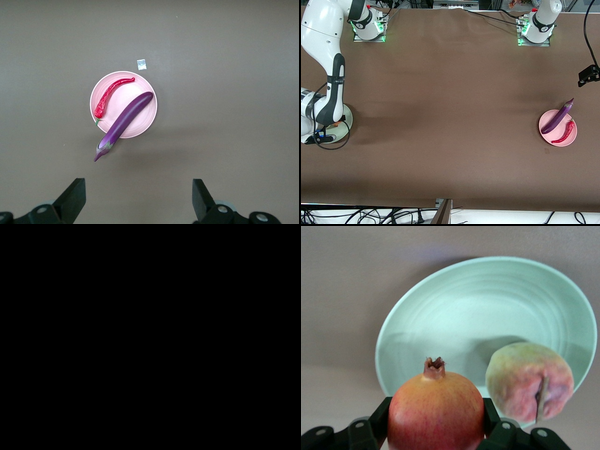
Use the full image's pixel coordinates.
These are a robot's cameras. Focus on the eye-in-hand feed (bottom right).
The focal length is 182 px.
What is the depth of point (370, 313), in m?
0.183
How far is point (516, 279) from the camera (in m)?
0.165
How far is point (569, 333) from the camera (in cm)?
19.0
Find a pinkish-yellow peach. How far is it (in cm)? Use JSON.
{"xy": [529, 382], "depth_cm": 15.1}
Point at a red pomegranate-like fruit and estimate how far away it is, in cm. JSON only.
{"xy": [435, 413], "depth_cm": 11.0}
